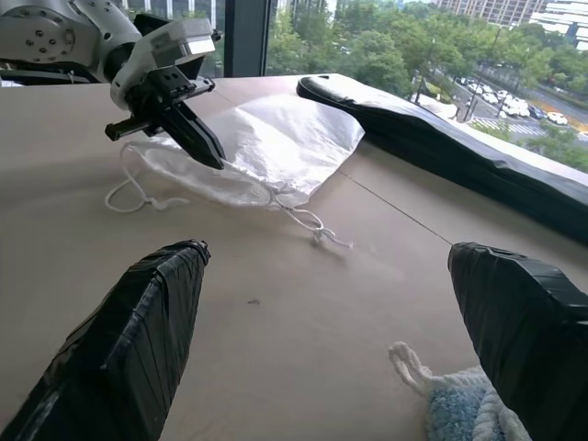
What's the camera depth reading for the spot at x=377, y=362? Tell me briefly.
Somewhere near 23.8 cm.
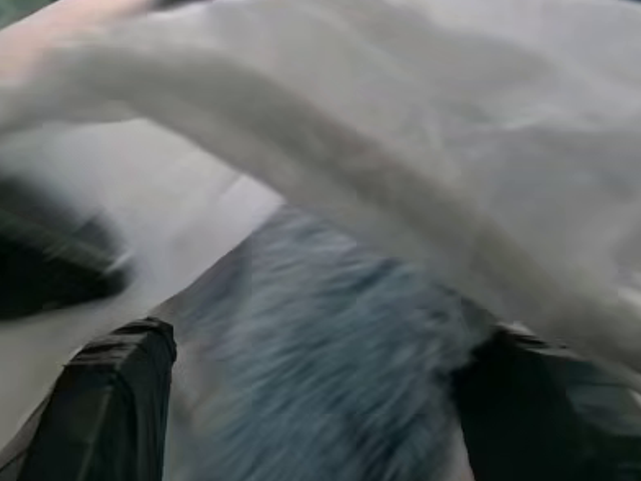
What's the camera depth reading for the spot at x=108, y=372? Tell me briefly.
Somewhere near 7.1 cm.
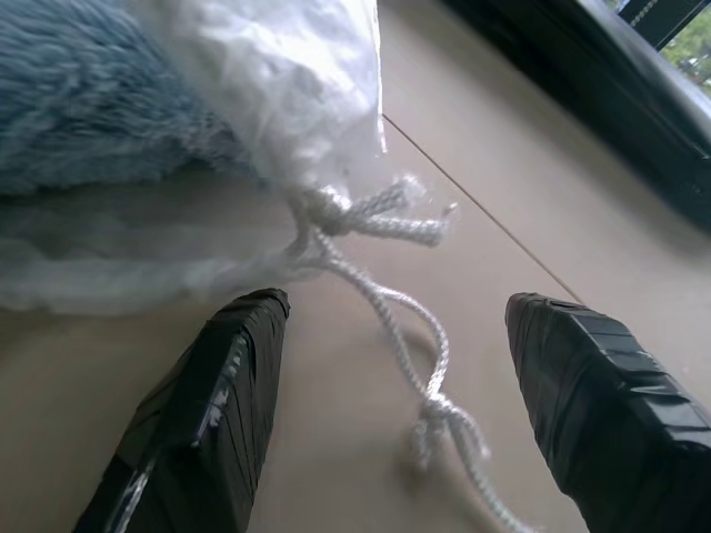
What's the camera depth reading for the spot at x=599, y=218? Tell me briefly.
Somewhere near 21.9 cm.
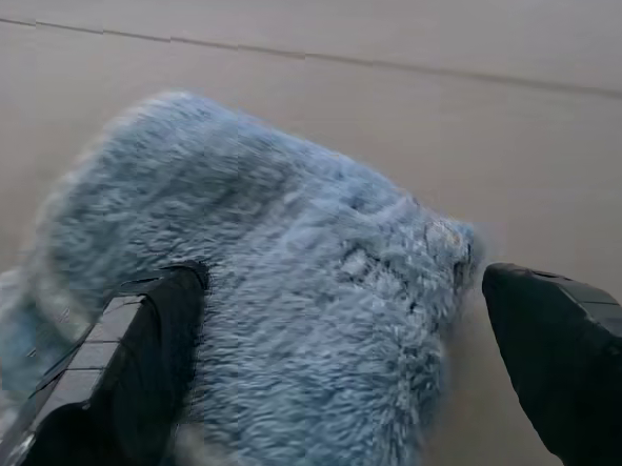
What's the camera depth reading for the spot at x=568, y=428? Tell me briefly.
Somewhere near 7.0 cm.
